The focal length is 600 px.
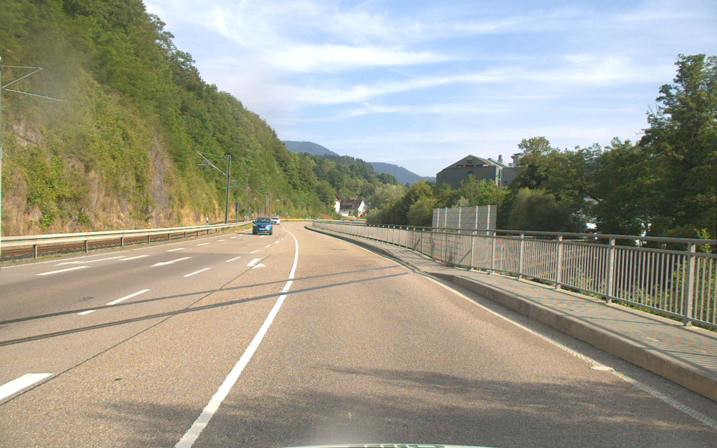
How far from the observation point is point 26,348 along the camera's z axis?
7.33m

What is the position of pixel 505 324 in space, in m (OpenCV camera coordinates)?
(2.22, 1.56, 9.49)

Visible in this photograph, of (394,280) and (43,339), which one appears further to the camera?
(394,280)

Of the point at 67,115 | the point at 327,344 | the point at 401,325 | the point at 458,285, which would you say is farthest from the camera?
the point at 67,115

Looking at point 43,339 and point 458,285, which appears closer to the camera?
point 43,339

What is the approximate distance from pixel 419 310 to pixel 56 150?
3237 cm

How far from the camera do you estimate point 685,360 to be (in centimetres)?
617

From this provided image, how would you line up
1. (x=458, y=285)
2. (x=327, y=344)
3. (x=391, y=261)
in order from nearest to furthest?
(x=327, y=344)
(x=458, y=285)
(x=391, y=261)

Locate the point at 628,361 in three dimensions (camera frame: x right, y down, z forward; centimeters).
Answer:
(301, 153, 687)

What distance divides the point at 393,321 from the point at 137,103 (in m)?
57.7

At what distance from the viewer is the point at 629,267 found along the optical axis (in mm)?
10062

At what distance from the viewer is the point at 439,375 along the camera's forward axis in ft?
20.4

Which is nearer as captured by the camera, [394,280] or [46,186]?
[394,280]

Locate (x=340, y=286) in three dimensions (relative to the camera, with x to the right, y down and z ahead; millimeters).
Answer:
(-582, 1507, 14478)

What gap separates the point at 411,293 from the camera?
13258mm

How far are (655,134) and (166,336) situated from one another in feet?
186

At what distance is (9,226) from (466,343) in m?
6.78

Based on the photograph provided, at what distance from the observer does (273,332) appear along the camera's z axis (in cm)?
854

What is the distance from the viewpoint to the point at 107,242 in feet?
102

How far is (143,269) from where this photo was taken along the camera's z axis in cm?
1754

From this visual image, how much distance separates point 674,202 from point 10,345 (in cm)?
5506

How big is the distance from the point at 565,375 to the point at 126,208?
47589mm

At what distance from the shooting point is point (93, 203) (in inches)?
1640
